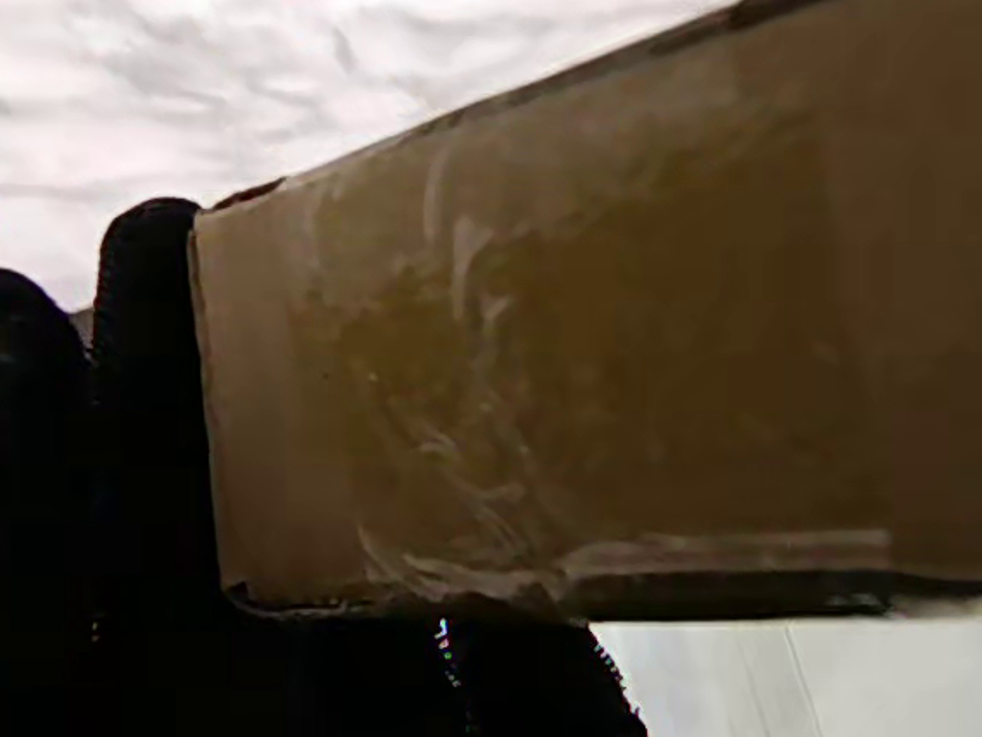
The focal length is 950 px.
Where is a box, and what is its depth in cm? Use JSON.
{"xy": [679, 296], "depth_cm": 6.8}
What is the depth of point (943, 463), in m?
0.061
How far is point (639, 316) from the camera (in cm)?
7.0
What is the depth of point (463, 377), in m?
0.078
